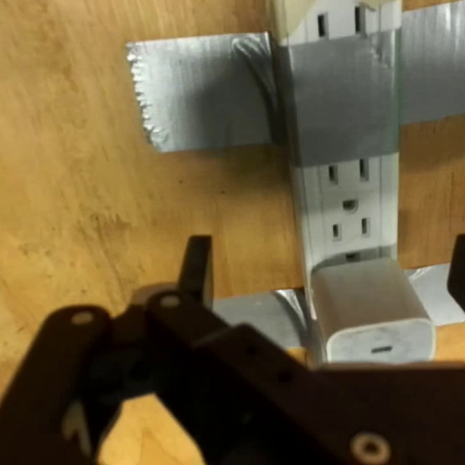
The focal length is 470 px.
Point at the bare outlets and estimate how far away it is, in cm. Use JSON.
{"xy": [349, 206], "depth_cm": 21.2}
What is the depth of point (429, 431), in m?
0.08
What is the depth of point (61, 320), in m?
0.10
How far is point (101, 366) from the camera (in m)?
0.11
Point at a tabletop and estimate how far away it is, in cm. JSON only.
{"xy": [4, 162], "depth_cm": 22.0}
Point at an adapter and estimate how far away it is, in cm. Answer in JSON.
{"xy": [317, 210], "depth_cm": 20.9}
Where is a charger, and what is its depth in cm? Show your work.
Location: (372, 316)
Opposite edges: (314, 311), (424, 308)
Size in the image = √((424 − 314)² + (311 − 308)²) = 110 px
Physical size ≈ 4.6 cm
Distance from the camera = focal length × physical size ÷ size in the image = 470 × 4.6 ÷ 110 = 19.7 cm
